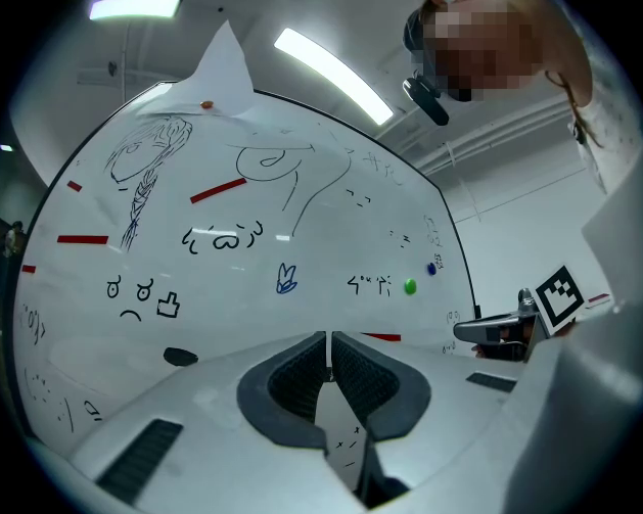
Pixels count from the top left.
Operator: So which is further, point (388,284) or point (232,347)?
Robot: point (388,284)
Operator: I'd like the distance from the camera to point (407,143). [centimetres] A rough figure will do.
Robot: 175 cm
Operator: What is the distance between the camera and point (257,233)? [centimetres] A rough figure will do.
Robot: 18 cm
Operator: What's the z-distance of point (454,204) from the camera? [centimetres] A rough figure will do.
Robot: 166 cm
